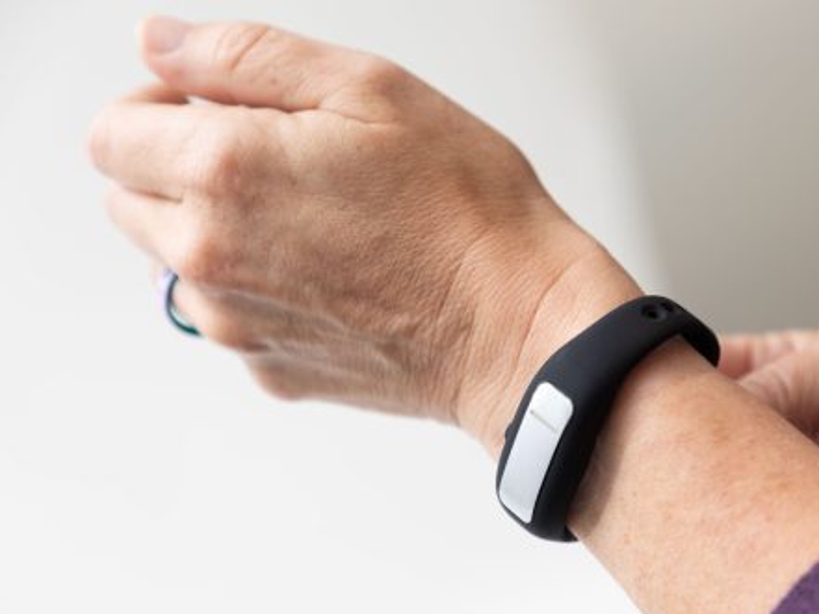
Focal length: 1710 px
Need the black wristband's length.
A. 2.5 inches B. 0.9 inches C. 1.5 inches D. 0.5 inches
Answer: A
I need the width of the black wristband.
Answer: 0.8 inches
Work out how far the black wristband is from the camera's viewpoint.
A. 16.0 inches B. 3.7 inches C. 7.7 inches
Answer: A
